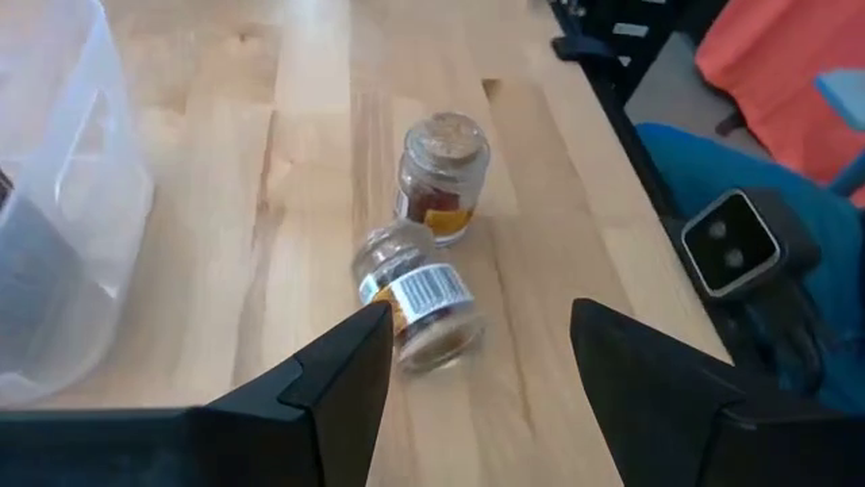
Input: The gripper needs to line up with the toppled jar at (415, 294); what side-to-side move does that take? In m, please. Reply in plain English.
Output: Relative to the jaws, the side-to-side position of the toppled jar at (415, 294) is 0.018 meters to the left.
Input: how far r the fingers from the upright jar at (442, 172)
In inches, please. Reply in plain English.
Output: Right now, the upright jar at (442, 172) is 3.8 inches from the gripper tips.
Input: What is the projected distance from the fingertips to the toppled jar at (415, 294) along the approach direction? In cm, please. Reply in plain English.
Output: The approach depth from the fingertips to the toppled jar at (415, 294) is about 5.1 centimeters.
